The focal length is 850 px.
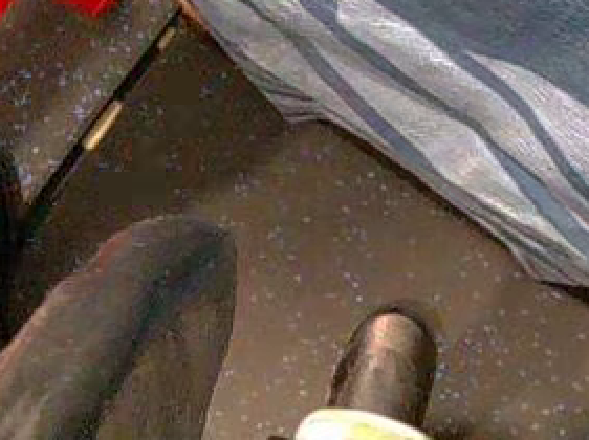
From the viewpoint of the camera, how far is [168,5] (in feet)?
2.153

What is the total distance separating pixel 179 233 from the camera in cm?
9.0

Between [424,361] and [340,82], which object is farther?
[424,361]

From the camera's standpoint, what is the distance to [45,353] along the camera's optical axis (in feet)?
0.229

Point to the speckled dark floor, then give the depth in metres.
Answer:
(445, 233), 0.629 metres

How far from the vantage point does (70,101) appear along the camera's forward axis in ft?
2.196

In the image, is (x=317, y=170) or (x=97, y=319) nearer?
(x=97, y=319)

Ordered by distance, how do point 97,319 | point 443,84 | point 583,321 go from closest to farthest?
point 97,319
point 443,84
point 583,321

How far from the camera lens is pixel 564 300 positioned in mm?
620

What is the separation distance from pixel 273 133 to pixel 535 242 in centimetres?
27.5

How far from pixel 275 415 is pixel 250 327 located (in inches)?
2.72

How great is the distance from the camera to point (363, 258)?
2.099 feet

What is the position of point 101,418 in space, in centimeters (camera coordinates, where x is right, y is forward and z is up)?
(-1.4, 6.6, -1.5)

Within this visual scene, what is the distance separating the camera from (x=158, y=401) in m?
0.076

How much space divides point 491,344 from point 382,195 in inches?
5.44

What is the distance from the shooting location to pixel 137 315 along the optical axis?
0.247 feet

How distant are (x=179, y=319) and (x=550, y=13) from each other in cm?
17.3

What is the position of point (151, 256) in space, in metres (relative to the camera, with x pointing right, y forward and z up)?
(-0.013, 0.083, -0.003)
